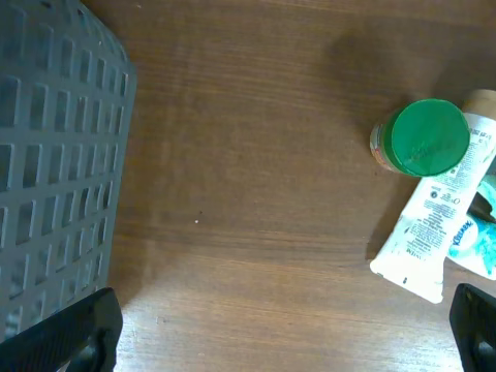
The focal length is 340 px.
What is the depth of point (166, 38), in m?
0.355
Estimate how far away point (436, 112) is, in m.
0.275
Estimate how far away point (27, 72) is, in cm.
18.5
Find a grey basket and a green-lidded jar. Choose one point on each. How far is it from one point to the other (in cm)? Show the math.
Grey basket: at (47, 72), depth ≈ 20.3 cm
Green-lidded jar: at (419, 143), depth ≈ 27.8 cm
Offset in the image plane ≈ 25.8 cm
Depth offset = 27.8 - 20.3 = 7.5 cm
Straight-line distance = √(offset in the image plane² + depth offset²) = √(25.8² + 7.5²) = 26.9 cm
